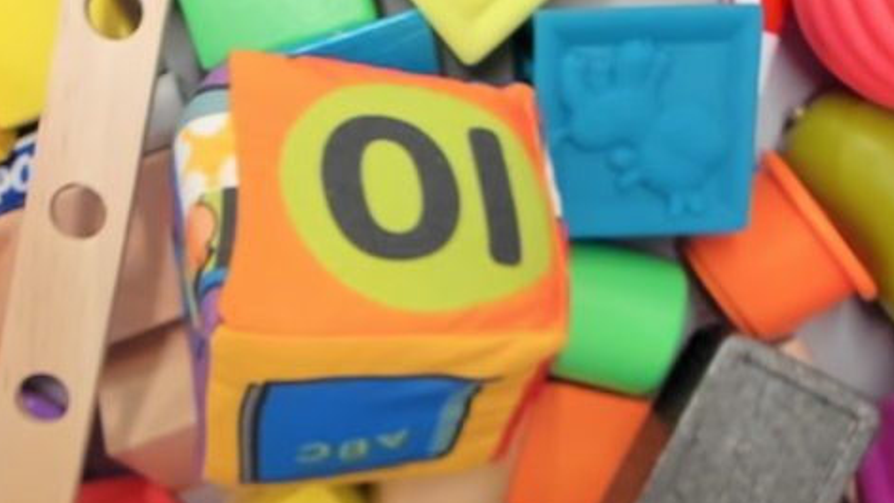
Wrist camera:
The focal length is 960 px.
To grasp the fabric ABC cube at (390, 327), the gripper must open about 7.0 cm.
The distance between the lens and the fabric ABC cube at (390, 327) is 18.8 cm.
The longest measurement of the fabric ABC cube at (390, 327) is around 9.9 cm.
